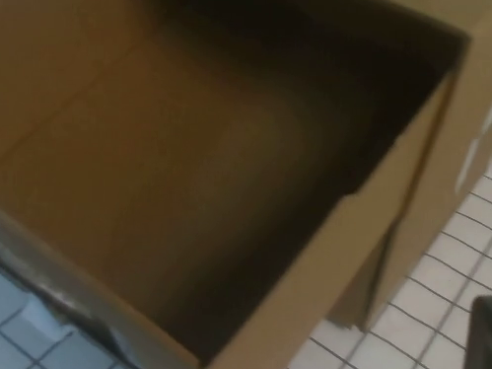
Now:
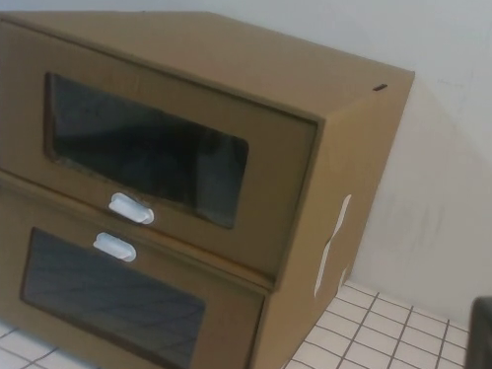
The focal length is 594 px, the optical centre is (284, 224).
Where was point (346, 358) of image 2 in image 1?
[488, 255]
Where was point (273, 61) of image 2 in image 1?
out of view
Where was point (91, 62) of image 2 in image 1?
out of view
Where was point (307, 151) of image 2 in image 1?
[449, 75]
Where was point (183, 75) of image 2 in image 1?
out of view
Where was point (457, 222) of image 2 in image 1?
out of view
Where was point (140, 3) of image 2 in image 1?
out of view
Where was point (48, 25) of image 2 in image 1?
out of view
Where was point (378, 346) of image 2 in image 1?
out of view
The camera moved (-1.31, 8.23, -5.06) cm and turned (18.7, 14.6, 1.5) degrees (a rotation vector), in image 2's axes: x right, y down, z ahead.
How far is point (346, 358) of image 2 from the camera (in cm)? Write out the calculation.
Match in image 1: (488, 255)
Lens distortion: small
Corrected for the turn = (488, 255) rotated by (-18.7, -14.6, -1.5) degrees = (340, 450)
Disparity in y = 450 - 358 = 92 px
Pixels from centre = 450 - 224 = 226 px
Depth = (focal length × move down - pixels from centre × move ahead) / disparity = (594 × 8.23 - 226 × (-5.06)) / 92 = (4888.62 - (-1143.56)) / 92 = 6032.18 / 92 = 65.6 cm
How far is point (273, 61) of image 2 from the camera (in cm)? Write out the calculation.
Match in image 1: out of view, so can't triangulate
Estimated depth ≈ 55.0 cm
